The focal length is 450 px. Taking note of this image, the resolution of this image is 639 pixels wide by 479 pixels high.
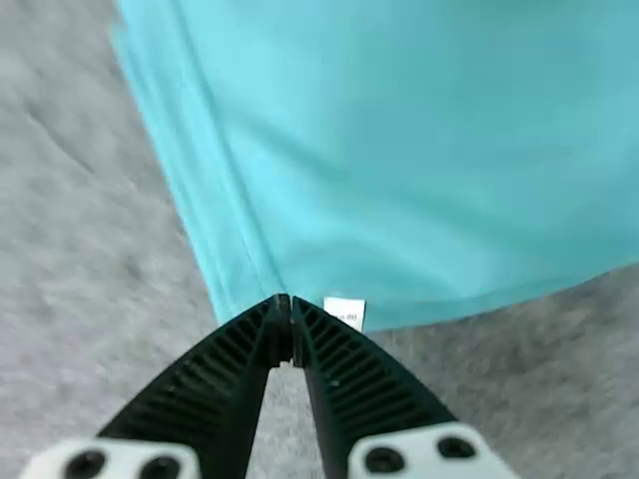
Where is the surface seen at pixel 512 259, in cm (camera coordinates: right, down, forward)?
(7.8, 1.0, 17.3)

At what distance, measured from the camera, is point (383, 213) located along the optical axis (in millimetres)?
170

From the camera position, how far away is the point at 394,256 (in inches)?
6.86

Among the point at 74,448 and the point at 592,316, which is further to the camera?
the point at 592,316

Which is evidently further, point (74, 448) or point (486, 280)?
point (486, 280)

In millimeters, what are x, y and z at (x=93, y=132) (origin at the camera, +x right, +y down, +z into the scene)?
(-76, -37, 163)

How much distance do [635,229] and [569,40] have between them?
0.07m

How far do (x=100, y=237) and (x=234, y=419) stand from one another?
0.11 m

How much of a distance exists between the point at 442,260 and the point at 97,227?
0.13 metres

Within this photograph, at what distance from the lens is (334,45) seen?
15.6 centimetres

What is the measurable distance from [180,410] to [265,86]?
0.367 feet

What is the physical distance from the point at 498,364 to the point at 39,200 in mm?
188

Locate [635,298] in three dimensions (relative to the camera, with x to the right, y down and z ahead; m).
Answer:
(0.127, 0.025, 0.176)

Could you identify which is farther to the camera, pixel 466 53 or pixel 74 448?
pixel 466 53

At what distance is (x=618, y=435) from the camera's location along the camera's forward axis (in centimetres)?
18.9

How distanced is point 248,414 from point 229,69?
0.11 m

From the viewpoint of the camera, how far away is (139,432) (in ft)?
0.26

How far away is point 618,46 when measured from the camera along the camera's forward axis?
156 millimetres

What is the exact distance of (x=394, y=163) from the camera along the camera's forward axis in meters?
0.17

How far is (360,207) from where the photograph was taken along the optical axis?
170mm

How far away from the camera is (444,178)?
0.17 metres
